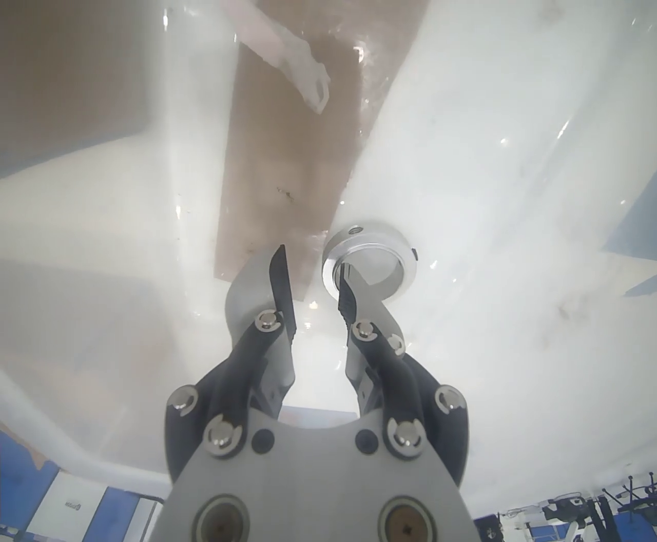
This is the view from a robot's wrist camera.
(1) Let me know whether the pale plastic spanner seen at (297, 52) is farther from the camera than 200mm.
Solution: nope
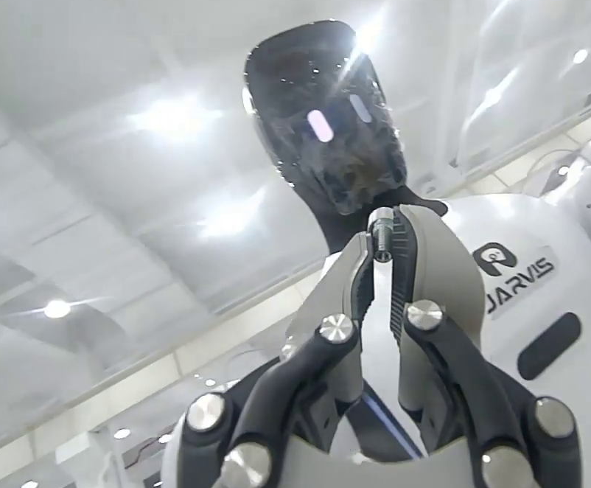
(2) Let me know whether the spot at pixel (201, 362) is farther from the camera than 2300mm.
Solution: yep
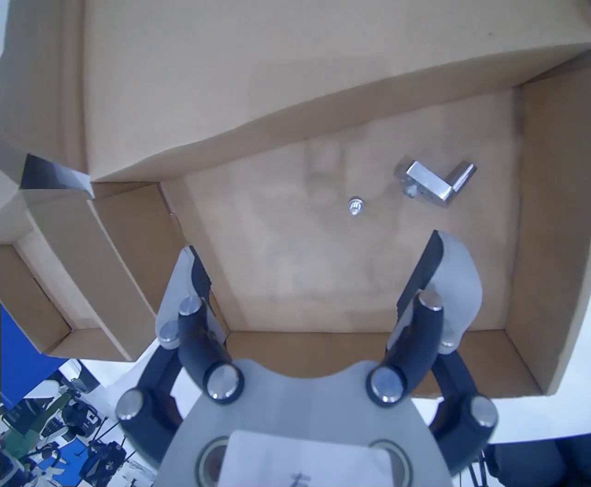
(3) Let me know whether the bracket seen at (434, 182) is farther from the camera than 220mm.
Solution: nope
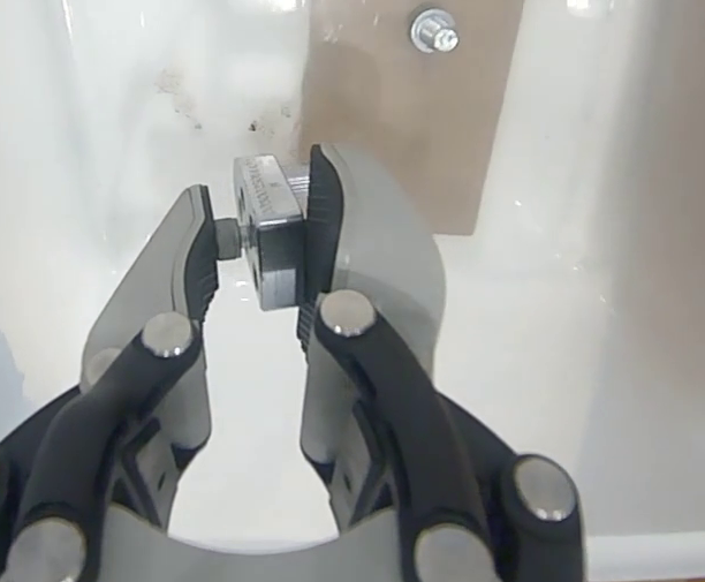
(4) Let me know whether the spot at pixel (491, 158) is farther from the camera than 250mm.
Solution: nope
